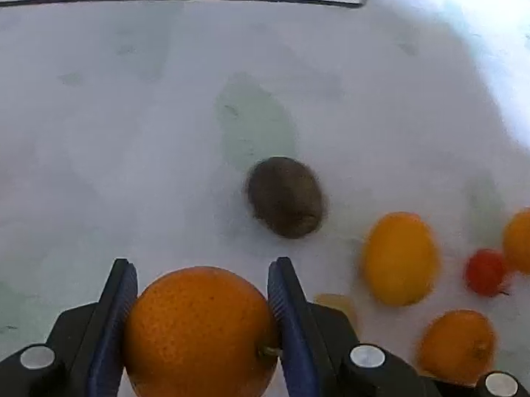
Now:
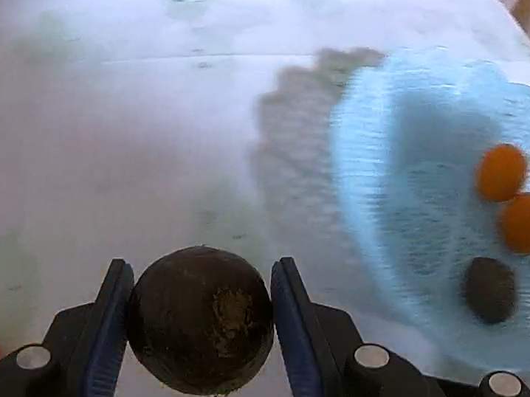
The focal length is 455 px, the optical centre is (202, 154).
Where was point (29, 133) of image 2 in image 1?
[475, 99]
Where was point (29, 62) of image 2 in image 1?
[453, 37]
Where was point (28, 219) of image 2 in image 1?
[492, 168]
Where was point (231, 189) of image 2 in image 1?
out of view
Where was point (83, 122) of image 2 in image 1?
[506, 107]
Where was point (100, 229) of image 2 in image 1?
out of view
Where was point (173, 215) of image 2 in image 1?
out of view
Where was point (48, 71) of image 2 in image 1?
[470, 52]
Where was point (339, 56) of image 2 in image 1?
out of view
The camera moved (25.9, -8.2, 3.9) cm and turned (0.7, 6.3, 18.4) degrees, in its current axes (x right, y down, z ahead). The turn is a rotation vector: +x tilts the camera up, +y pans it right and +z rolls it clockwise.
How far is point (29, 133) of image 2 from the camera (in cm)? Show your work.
Same point in image 1: (475, 99)
Lens distortion: too large to triangulate
Estimated depth ≈ 27.6 cm
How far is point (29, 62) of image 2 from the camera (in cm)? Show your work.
Same point in image 1: (453, 37)
Lens distortion: too large to triangulate
Estimated depth ≈ 31.0 cm
